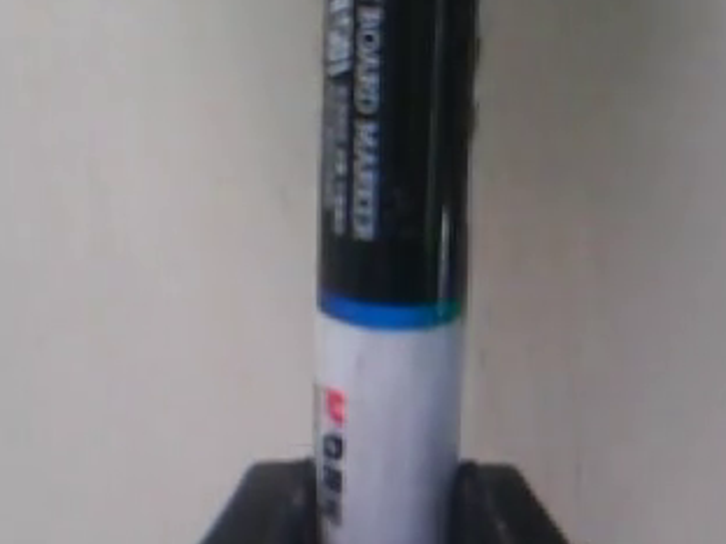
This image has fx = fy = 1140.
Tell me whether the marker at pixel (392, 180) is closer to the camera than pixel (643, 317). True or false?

True.

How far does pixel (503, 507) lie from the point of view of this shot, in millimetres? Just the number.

104

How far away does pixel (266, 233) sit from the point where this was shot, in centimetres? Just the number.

16.6

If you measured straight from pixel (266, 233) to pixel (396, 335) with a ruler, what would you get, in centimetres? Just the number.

6.7

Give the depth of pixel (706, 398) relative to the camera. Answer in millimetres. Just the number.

168

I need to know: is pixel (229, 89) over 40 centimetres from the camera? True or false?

False.

